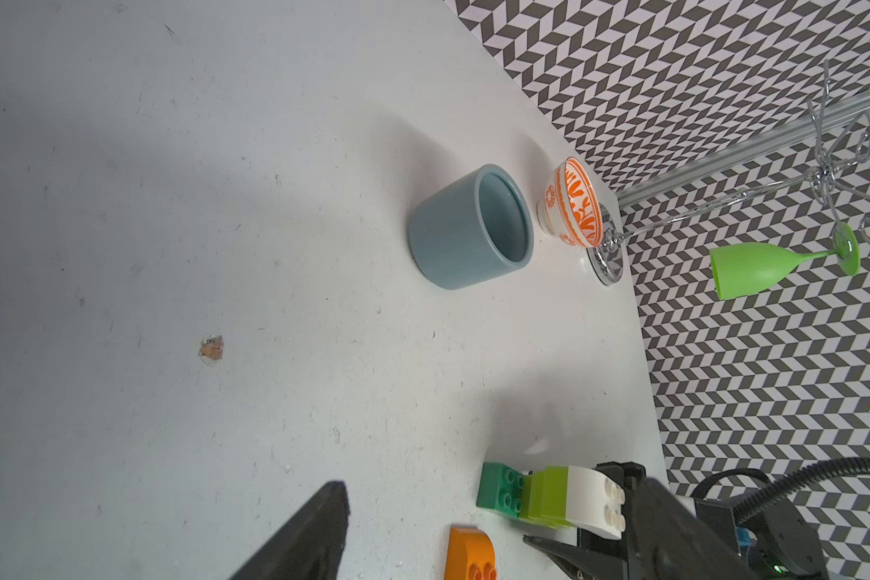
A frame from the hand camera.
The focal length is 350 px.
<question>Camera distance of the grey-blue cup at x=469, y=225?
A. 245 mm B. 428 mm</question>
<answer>A</answer>
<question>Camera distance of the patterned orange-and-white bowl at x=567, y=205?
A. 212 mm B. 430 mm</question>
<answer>B</answer>
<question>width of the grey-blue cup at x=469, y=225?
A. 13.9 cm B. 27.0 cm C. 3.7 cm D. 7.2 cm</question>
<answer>D</answer>
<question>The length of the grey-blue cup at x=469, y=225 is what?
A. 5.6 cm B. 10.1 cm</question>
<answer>B</answer>
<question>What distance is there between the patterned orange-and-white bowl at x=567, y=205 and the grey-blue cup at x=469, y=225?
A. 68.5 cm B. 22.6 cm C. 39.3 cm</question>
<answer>B</answer>
